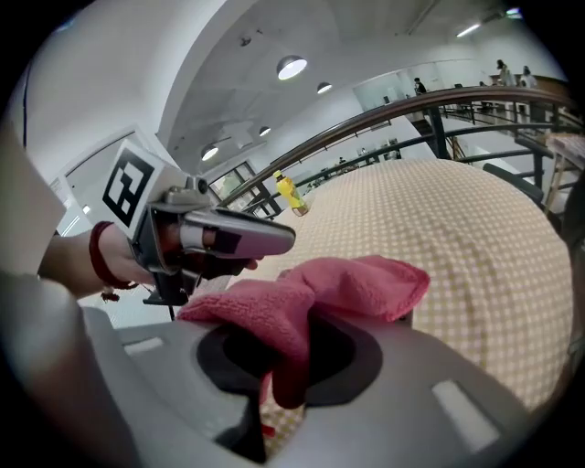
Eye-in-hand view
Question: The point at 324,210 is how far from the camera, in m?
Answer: 0.594 m

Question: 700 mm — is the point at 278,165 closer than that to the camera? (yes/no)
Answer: no

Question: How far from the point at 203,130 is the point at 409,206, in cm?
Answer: 592.1 cm

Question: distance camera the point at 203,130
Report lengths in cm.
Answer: 364.5 cm

